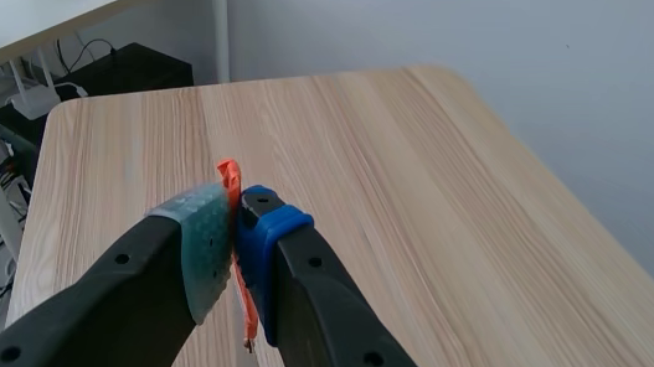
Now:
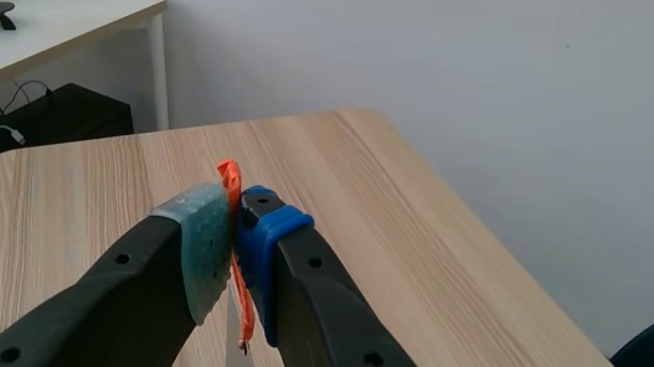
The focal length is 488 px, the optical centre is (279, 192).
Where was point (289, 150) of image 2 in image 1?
[355, 106]
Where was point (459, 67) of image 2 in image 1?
[547, 22]
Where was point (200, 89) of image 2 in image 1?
[262, 49]
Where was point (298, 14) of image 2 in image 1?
out of view
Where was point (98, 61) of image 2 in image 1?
[161, 20]
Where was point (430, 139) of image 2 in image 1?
[507, 103]
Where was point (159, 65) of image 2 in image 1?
[221, 23]
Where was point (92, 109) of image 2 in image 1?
[154, 68]
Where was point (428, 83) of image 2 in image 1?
[509, 41]
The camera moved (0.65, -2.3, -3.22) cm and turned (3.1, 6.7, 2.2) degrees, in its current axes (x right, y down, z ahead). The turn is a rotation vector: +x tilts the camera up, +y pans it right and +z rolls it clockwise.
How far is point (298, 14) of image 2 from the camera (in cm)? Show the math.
Match in image 1: out of view, so can't triangulate
Depth: about 97.4 cm
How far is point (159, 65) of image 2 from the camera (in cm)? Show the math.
Match in image 1: (221, 23)
Lens distortion: small
Corrected for the turn = (221, 23) rotated by (-3.1, -6.7, -2.2) degrees = (158, 52)
Shift in y = 52 - 65 = -13 px
Pixels from centre = 52 - 192 = -140 px
Depth = (focal length * move down - pixels from centre * move ahead) / shift = (488 * (-2.3) - (-140) * (-3.22)) / (-13) = (-1122.4 - 450.8) / (-13) = -1573.2 / (-13) = 121.0 cm
